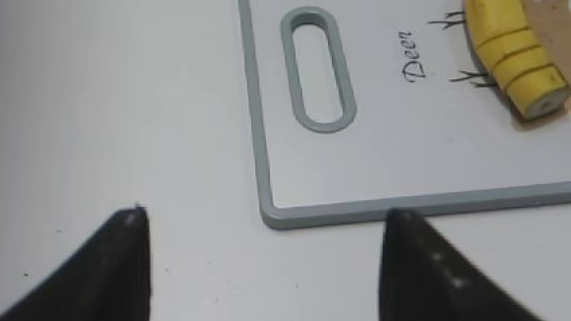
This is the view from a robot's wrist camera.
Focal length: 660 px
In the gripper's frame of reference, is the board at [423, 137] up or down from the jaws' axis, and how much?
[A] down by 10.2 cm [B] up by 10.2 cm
[A]
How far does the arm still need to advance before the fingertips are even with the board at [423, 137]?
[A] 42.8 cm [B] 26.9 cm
[B]
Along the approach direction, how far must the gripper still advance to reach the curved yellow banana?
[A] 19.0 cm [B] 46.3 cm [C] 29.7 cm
[C]
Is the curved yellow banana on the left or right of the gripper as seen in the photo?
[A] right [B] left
[A]
